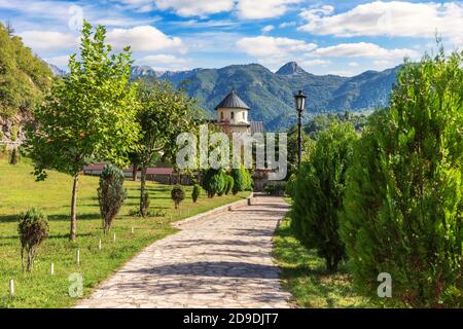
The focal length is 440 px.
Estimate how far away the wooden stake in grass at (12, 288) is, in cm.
842.2
